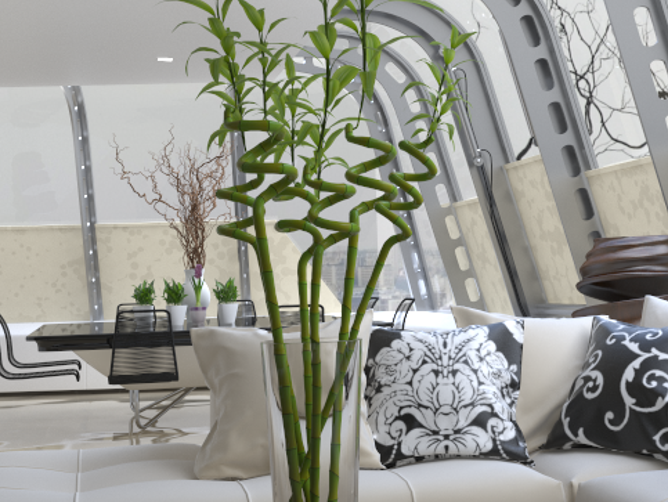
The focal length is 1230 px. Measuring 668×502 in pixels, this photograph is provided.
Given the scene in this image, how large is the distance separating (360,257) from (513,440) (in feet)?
29.8

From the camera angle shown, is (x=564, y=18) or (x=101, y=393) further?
(x=101, y=393)

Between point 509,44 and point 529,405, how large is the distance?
431 cm

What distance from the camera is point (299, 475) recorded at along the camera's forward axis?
2377 millimetres

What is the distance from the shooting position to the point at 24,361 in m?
12.7

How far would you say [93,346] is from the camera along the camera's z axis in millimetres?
8381

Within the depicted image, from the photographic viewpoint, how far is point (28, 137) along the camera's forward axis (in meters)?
12.7

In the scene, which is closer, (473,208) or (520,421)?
(520,421)

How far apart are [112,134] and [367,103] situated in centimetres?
261

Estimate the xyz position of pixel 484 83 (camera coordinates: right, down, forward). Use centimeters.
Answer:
(116, -128, 933)

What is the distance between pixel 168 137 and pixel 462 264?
3424 mm

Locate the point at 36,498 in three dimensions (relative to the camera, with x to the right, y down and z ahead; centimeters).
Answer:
(-81, 68, 346)

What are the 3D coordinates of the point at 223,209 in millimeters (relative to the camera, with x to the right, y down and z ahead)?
(-1130, -429, 12818)

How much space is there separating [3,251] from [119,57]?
12.3ft

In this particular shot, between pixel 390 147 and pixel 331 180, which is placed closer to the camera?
pixel 390 147

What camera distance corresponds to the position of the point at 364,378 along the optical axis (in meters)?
3.93

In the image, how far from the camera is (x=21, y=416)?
10.6 m

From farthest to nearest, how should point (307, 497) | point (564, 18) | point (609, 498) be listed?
point (564, 18) → point (609, 498) → point (307, 497)

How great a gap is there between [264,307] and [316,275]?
1069 cm

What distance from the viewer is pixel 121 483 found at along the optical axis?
3.79m

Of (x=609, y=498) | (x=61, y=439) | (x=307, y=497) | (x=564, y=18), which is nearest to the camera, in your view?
(x=307, y=497)

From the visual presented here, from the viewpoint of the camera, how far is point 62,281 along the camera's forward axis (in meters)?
13.0

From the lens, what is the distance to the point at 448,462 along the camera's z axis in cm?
375
